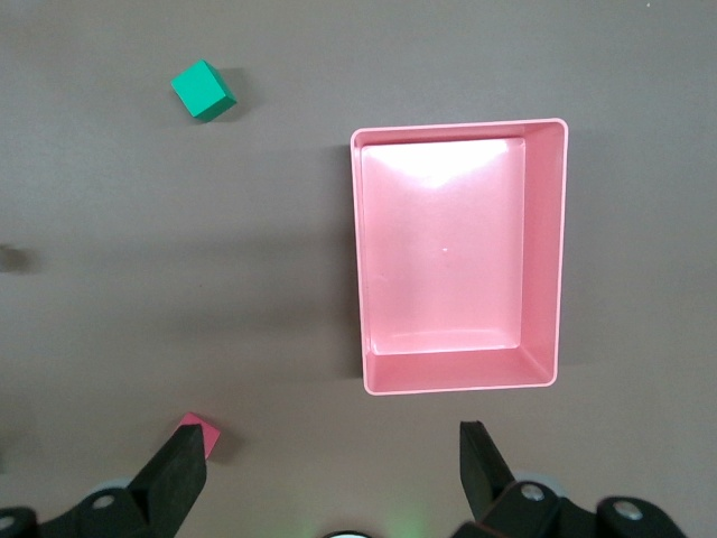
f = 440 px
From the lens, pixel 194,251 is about 24.0 inches away.
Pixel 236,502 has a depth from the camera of 27.6 inches.
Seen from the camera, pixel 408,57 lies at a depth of 21.7 inches.
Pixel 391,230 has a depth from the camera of 23.6 inches.
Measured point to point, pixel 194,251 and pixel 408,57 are 15.3 inches apart.
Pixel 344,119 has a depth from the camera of 22.4 inches.
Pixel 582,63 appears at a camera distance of 21.7 inches.
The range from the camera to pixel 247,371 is 25.5 inches.
